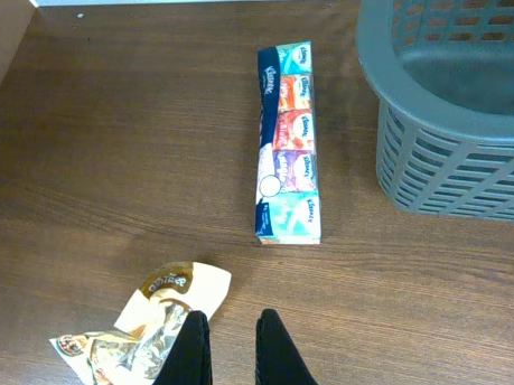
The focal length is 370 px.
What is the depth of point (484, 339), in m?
0.39
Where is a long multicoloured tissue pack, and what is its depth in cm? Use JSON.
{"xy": [287, 147], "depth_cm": 44.2}
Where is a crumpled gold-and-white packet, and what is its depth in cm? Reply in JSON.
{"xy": [145, 329], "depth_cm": 41.4}
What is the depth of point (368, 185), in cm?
46.8
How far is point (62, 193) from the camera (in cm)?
55.3
